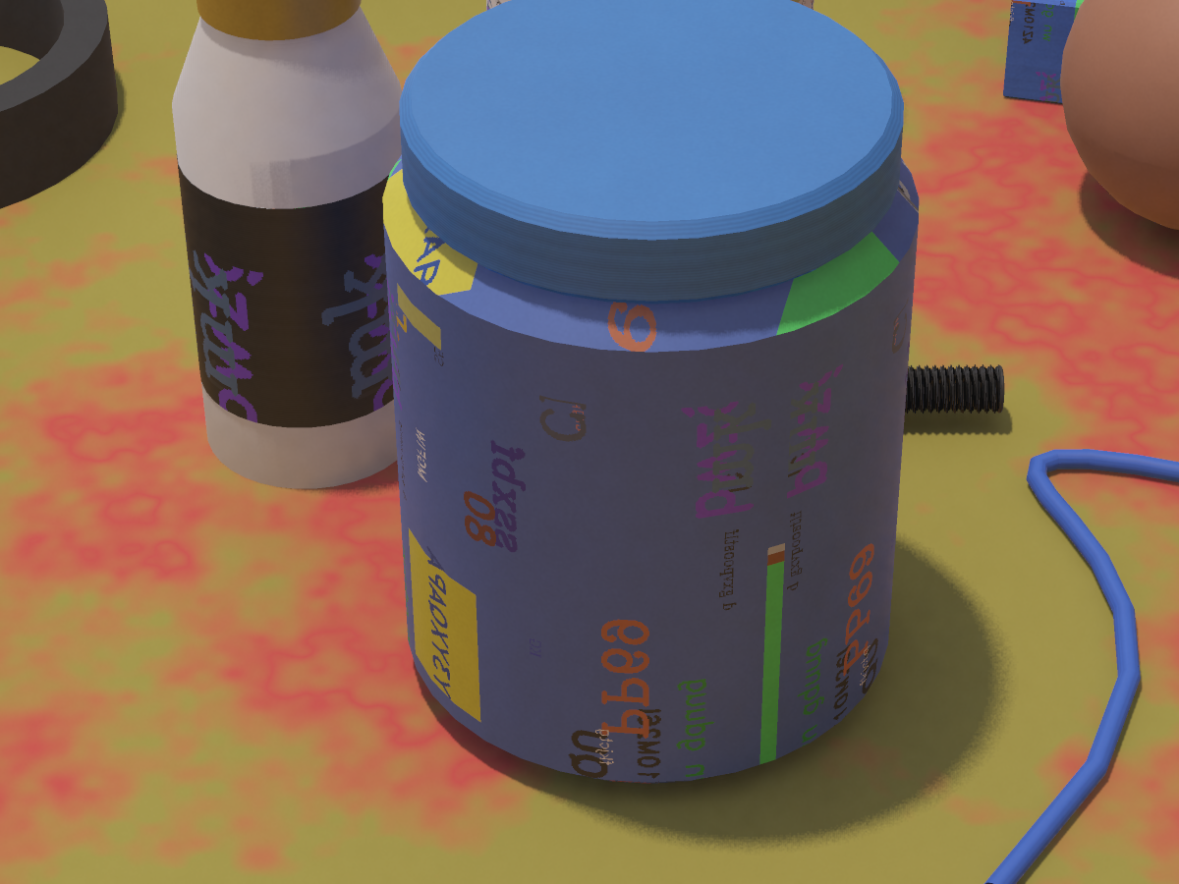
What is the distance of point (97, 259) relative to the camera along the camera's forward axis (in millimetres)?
640

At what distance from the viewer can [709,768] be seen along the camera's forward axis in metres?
0.50

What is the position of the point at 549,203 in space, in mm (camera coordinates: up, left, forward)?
(36, 6, 441)

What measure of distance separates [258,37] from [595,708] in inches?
5.32

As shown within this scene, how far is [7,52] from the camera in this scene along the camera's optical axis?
714 mm

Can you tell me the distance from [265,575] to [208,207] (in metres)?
0.07

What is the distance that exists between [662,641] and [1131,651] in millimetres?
99

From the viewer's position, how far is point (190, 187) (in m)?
0.54

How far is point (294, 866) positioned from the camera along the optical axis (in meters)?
0.49

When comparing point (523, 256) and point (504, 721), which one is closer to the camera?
point (523, 256)

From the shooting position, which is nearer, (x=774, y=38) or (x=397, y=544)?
(x=774, y=38)

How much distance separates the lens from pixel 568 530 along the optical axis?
0.47m

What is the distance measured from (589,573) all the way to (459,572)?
27 mm

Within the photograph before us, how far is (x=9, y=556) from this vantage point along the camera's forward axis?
0.56 m

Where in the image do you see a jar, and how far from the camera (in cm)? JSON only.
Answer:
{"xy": [649, 377], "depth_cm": 44.7}

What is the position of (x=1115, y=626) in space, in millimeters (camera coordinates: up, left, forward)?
(-34, -96, 535)

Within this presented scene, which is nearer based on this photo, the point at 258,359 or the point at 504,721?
the point at 504,721

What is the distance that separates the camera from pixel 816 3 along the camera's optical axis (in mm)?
731
